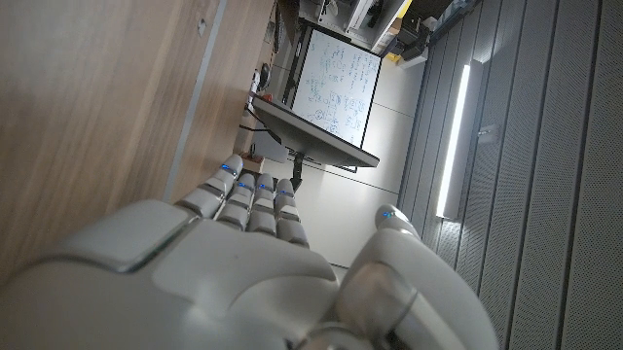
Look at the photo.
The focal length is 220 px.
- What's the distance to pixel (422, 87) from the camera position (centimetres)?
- roughly 245 cm
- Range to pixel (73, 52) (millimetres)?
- roughly 110 mm
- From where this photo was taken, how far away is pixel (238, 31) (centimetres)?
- roughly 34 cm
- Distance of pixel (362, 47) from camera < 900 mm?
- no
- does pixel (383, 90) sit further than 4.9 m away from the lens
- no
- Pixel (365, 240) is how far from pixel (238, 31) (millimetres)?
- roughly 2307 mm
